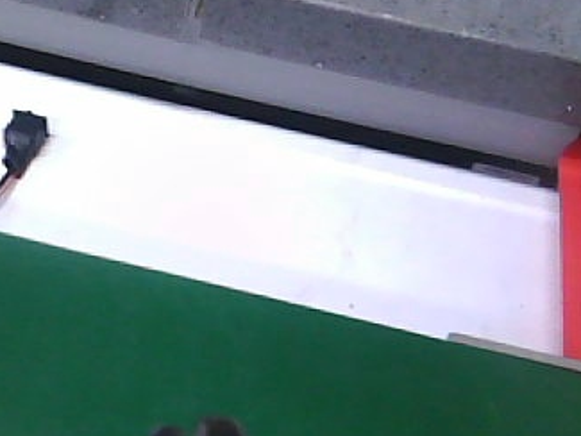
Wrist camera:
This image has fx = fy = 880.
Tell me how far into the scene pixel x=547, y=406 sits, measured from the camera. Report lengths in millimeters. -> 353 mm
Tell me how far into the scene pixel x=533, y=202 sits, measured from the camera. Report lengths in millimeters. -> 524 mm
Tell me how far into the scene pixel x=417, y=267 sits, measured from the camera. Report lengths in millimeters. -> 480 mm
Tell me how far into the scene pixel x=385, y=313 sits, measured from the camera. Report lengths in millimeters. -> 457 mm
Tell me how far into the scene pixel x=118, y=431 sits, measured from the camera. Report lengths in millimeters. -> 316 mm
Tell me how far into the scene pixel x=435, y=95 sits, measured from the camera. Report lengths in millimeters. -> 502 mm
